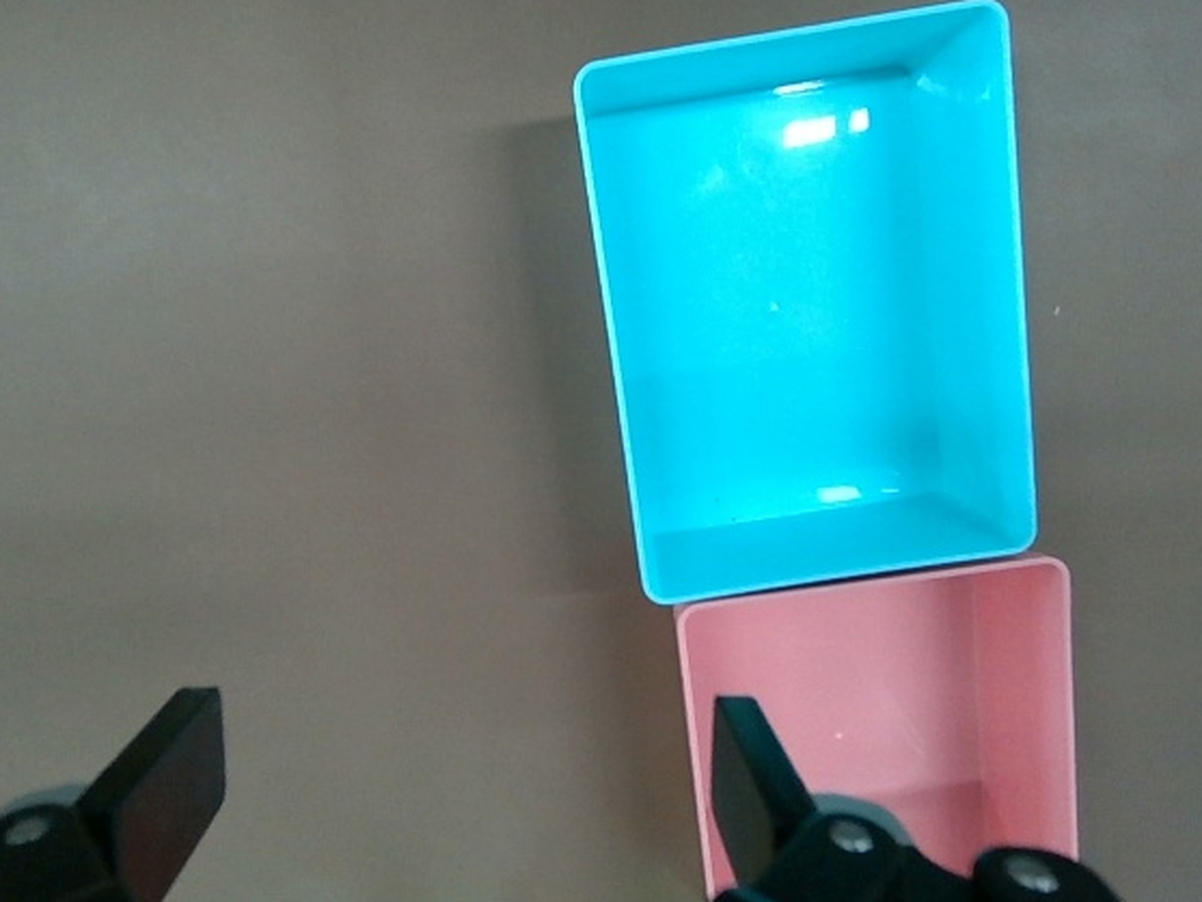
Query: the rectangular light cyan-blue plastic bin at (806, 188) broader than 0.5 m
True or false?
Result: False
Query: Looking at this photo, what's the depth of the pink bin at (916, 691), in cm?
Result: The pink bin at (916, 691) sits about 61.1 cm away.
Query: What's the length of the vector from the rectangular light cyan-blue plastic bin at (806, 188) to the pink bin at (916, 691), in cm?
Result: Around 37.3 cm, point to point.
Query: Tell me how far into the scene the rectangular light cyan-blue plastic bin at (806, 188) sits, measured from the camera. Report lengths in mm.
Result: Maybe 563 mm.
